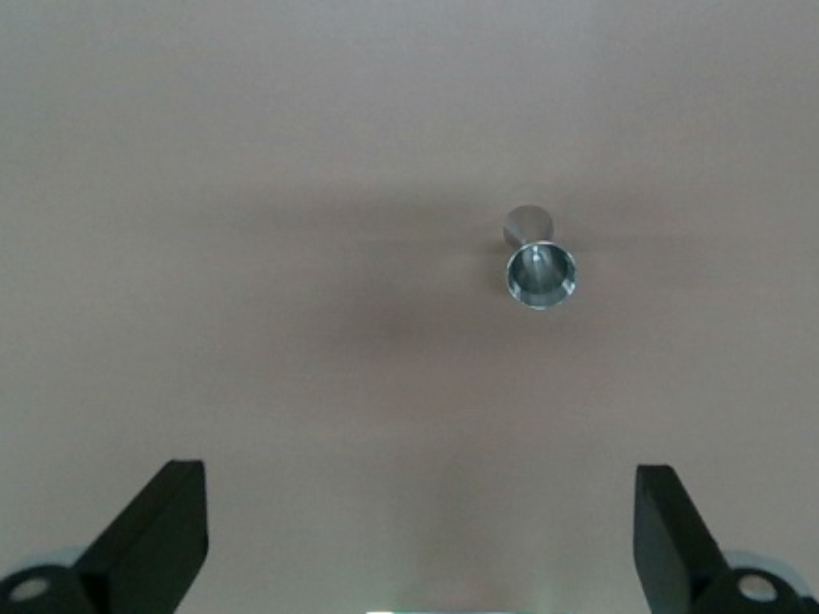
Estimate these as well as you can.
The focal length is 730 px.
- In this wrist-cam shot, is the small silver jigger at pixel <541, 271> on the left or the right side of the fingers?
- Hmm, right.
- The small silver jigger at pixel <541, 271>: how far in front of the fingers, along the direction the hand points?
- Roughly 35.9 centimetres.
